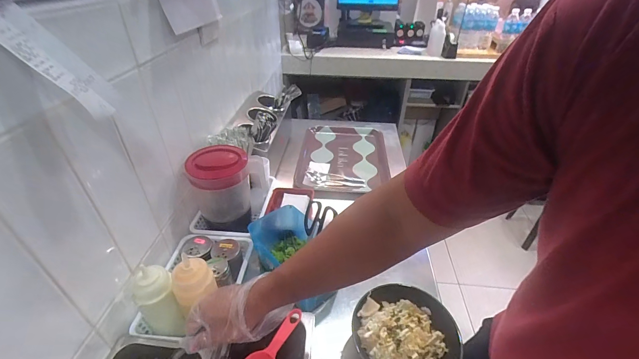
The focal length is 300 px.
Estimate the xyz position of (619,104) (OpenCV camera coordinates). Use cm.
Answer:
(17.9, -4.5, 18.0)

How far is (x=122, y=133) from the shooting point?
0.493 meters

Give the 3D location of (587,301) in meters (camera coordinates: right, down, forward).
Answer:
(0.203, 0.092, 0.228)

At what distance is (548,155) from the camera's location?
22.9 cm

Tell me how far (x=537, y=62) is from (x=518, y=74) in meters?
0.015

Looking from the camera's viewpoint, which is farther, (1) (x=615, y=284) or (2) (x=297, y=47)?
(2) (x=297, y=47)

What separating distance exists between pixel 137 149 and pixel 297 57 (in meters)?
1.329

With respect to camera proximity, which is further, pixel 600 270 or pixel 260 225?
pixel 260 225

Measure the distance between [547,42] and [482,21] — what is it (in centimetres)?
172.0

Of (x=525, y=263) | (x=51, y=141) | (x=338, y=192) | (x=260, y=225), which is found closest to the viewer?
(x=51, y=141)

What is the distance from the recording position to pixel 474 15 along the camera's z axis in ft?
5.194

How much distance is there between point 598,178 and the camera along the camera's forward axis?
0.200 m

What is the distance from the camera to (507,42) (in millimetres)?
1587

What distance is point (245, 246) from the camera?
0.701 meters

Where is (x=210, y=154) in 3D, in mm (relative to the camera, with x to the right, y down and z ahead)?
(-254, -58, 705)

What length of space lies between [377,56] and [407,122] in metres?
0.543

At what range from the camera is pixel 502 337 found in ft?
1.162

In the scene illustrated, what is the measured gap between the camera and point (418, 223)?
14.41 inches

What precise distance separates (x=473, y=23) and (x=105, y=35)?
1.718 m

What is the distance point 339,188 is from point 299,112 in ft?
3.933

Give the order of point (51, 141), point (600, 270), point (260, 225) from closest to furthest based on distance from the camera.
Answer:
point (600, 270)
point (51, 141)
point (260, 225)

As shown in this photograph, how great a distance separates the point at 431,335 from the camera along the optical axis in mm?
528

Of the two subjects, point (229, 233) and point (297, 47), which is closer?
point (229, 233)
